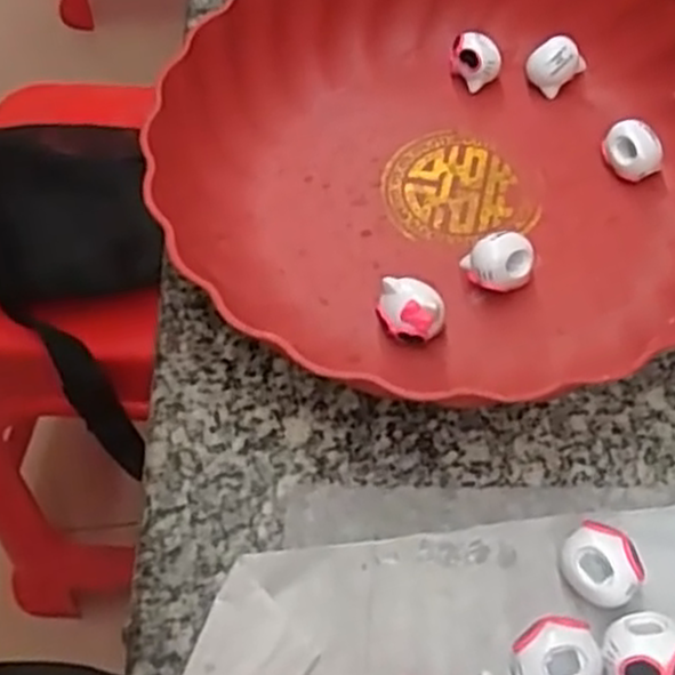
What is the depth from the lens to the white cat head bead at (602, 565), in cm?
27.5
